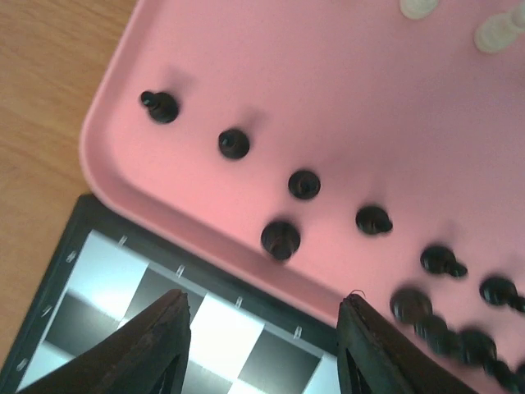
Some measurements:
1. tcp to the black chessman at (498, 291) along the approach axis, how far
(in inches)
About 1.9 inches
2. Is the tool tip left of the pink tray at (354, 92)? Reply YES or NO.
YES
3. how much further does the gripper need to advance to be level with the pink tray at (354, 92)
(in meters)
About 0.091 meters
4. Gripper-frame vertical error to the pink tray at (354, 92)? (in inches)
Up 2.0 inches
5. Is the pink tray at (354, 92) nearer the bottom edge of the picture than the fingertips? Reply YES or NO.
NO
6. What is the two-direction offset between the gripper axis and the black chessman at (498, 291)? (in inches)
Right 4.3 inches; down 1.4 inches
